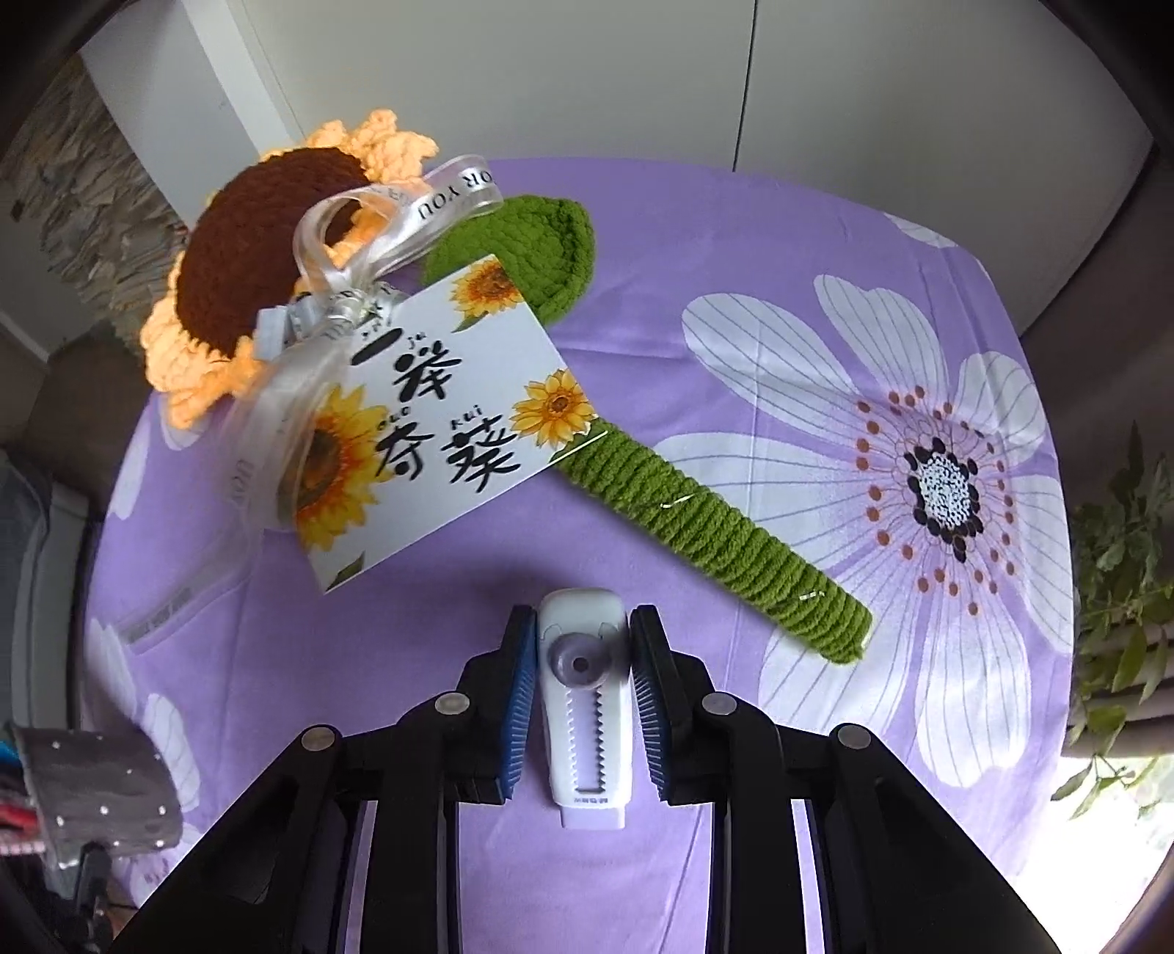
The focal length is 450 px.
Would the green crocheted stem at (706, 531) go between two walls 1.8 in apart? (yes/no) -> yes
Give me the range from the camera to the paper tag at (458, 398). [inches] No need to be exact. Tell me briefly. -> Depth: 6 in.
